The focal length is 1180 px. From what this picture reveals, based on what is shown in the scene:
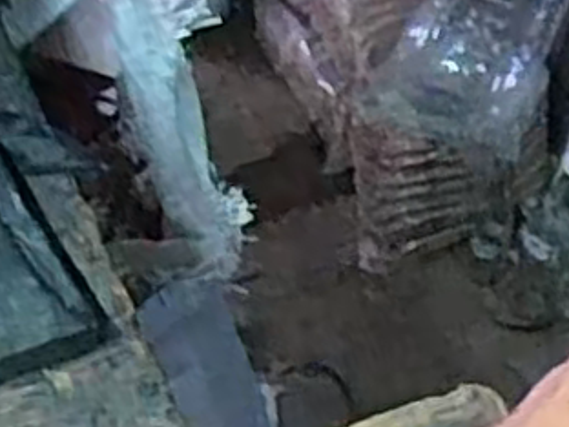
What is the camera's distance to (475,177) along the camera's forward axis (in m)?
1.69

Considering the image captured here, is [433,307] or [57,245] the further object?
[433,307]

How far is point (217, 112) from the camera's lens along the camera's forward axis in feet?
6.64

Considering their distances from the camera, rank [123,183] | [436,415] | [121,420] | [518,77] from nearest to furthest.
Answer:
[436,415]
[121,420]
[123,183]
[518,77]

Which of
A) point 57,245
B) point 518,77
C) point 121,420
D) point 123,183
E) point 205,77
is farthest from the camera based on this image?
point 205,77

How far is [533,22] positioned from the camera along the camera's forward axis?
168.3cm

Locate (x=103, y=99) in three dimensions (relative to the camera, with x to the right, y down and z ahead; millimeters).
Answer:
(-160, -101, 1062)

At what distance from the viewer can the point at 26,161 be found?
24.42 inches

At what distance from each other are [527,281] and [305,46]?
548 millimetres

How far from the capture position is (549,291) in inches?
66.82

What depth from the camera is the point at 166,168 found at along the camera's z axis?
3.105 feet

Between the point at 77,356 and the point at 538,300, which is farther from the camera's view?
the point at 538,300

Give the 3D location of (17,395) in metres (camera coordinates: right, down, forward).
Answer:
(-0.112, 0.077, 0.513)

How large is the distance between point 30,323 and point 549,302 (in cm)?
128.1

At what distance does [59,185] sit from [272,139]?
1426mm

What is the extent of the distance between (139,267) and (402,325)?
902 mm

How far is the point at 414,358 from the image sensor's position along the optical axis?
167.5 centimetres

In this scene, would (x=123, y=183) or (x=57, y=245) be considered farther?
(x=123, y=183)

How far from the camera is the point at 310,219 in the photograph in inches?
71.43

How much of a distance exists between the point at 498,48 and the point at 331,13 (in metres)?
0.29

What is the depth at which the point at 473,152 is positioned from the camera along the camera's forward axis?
1.68m

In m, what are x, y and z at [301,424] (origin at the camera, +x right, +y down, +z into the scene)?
(0.024, 0.281, 1.595)

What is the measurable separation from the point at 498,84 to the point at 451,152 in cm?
11.9
